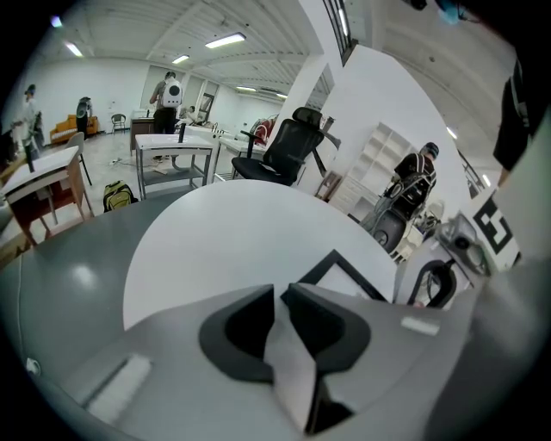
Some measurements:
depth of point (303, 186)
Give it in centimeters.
Estimated at 164.1 cm.
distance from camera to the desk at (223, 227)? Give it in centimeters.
Maybe 16.5 cm.
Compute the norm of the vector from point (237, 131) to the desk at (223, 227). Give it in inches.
Straight line: 277.7 in.
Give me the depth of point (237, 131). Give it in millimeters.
The depth is 5399 mm.
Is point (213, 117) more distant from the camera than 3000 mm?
yep
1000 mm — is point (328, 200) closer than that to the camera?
nope
